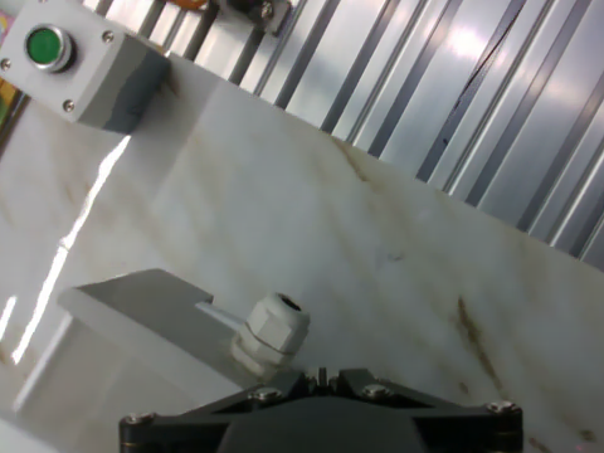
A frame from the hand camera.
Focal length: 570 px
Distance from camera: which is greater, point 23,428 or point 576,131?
point 576,131
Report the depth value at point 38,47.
36.8cm
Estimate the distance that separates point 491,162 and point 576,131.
6.2cm
